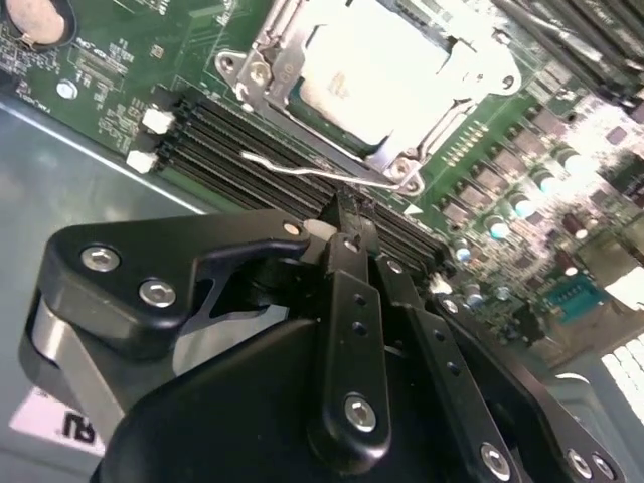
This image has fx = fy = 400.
[INFO] the surface at [578, 327] camera distance: 20.2 centimeters
[INFO] the surface at [467, 69] distance to camera: 14.7 centimeters
[INFO] the surface at [368, 199] camera depth: 18.7 centimeters
[INFO] depth to the surface at [258, 130]: 17.0 centimeters
[INFO] point-to-point distance the surface at [467, 69]–the surface at [290, 171]: 8.1 centimeters
[INFO] depth to the surface at [76, 265]: 6.7 centimeters
